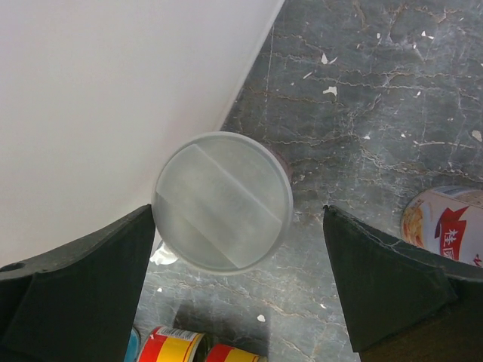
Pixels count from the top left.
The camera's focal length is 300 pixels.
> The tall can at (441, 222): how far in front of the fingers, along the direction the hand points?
0.009 metres from the fingertips.
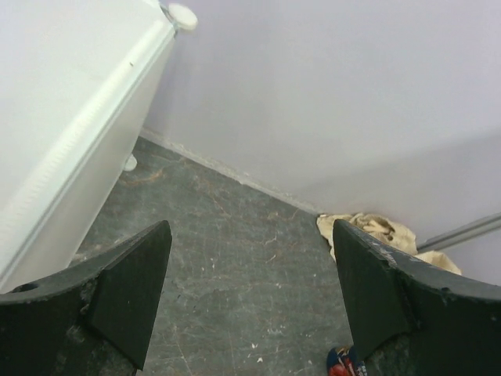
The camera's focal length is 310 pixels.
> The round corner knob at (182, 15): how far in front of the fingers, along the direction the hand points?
0.291 metres from the fingertips.
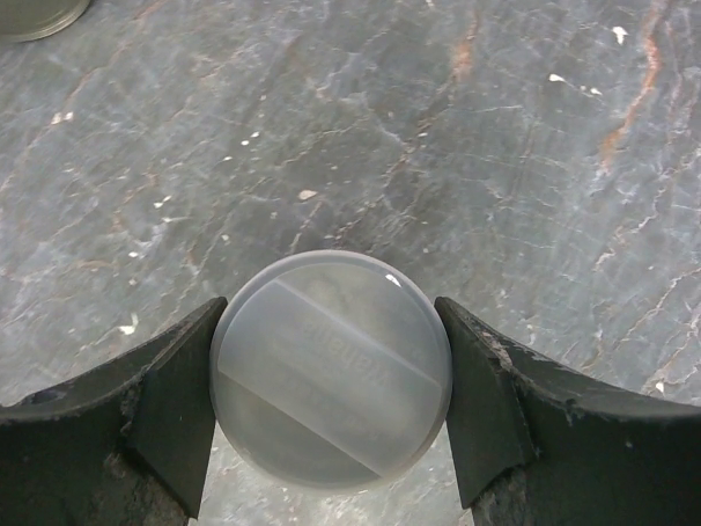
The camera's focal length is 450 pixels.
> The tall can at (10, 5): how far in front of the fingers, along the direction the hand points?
0.166 metres from the fingertips.
